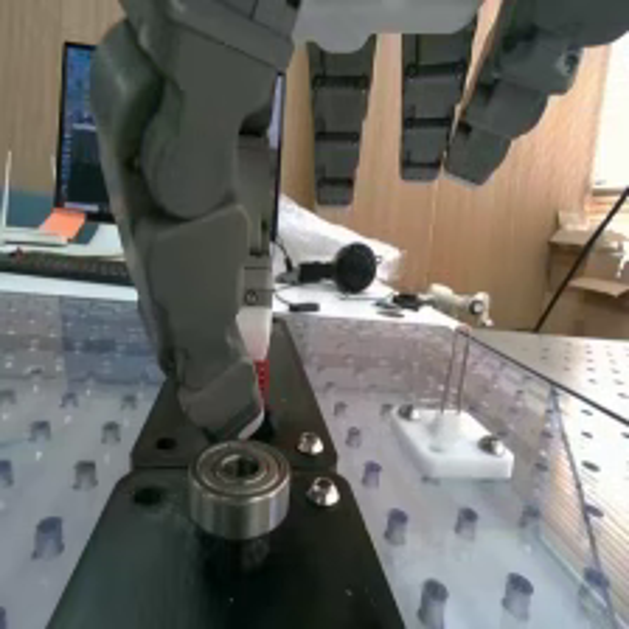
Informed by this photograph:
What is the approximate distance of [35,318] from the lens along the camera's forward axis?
0.265m

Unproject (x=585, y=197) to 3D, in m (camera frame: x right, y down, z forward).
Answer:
(2.132, -0.695, 3.048)

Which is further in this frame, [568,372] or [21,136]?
[21,136]

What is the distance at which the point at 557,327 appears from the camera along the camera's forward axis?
2949 mm

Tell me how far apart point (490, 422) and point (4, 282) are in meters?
0.798

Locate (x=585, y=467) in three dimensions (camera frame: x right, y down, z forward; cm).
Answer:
(11.7, 5.1, 16.7)

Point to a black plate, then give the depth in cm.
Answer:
[315, 563], 9.1 cm

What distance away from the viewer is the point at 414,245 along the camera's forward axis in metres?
2.708

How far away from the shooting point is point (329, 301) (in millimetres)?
849

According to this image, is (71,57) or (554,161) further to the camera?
(554,161)

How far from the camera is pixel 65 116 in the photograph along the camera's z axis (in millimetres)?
931

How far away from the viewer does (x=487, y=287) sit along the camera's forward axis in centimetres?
292.7

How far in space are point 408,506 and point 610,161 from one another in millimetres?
3642

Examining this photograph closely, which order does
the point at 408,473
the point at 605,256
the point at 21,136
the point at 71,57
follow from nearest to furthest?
the point at 408,473
the point at 71,57
the point at 21,136
the point at 605,256

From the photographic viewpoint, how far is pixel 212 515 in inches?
3.25

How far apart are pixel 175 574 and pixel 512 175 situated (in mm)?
3240

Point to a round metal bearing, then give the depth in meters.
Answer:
(242, 492), 0.083 meters

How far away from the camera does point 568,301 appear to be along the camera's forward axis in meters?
2.873

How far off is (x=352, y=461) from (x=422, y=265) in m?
2.712
